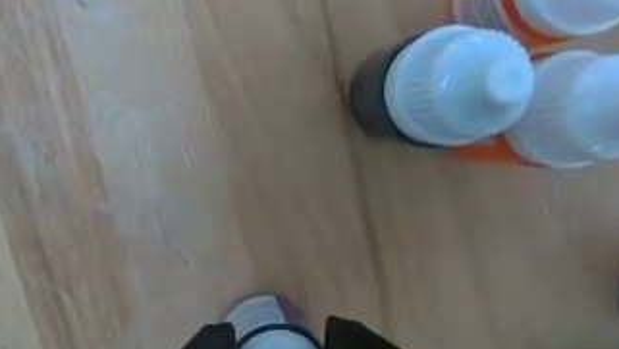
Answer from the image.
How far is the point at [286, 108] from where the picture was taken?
About 125 mm

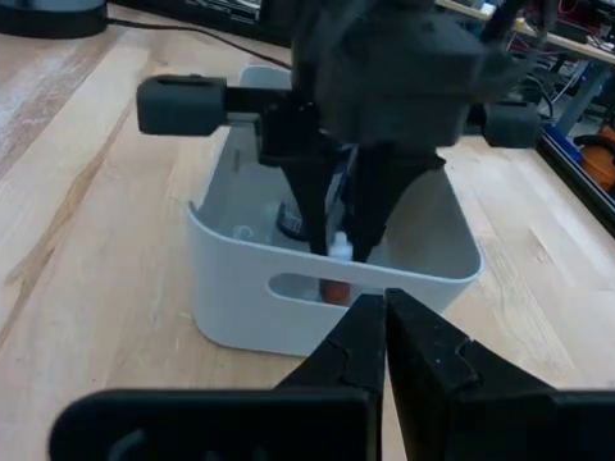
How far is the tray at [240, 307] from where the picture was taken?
About 196 mm

